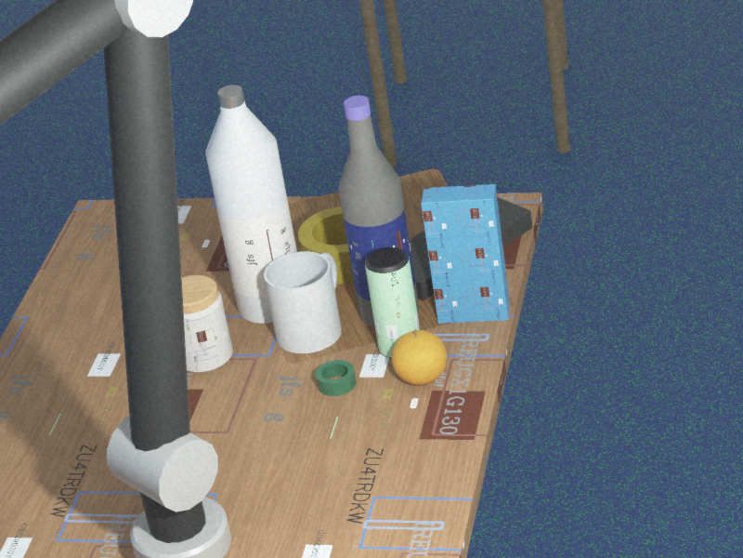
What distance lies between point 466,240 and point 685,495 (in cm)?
114.7

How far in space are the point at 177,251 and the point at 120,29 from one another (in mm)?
253

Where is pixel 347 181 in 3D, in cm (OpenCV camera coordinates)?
(-2.8, -11.6, 246.1)

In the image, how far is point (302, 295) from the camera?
2.49 m

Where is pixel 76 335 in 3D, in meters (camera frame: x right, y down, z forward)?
(-0.379, 0.072, 2.637)

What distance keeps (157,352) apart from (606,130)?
8.363ft

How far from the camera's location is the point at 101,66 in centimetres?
510.2

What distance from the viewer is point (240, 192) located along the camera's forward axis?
2493mm

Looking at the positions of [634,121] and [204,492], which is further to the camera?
[634,121]

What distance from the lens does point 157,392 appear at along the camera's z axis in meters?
2.12

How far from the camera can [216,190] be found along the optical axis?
2.51 m

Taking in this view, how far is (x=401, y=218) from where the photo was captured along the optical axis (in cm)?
249.1

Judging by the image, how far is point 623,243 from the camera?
4.12m

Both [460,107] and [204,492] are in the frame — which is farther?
[460,107]

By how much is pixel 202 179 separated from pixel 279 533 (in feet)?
7.80

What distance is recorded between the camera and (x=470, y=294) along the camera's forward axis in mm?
2517

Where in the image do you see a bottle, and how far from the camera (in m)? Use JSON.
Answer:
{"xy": [248, 201], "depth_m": 2.501}

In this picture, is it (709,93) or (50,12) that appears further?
(709,93)
